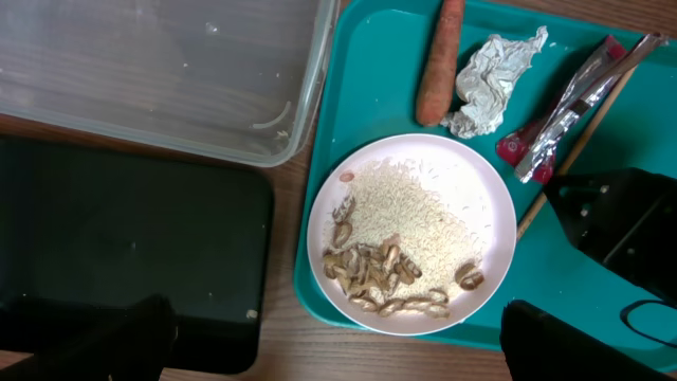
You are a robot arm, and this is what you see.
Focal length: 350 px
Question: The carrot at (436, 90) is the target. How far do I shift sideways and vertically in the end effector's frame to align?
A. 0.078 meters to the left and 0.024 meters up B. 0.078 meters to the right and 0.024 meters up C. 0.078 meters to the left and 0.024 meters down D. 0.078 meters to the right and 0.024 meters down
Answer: B

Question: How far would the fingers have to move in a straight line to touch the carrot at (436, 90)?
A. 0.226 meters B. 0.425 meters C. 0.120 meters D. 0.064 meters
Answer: A

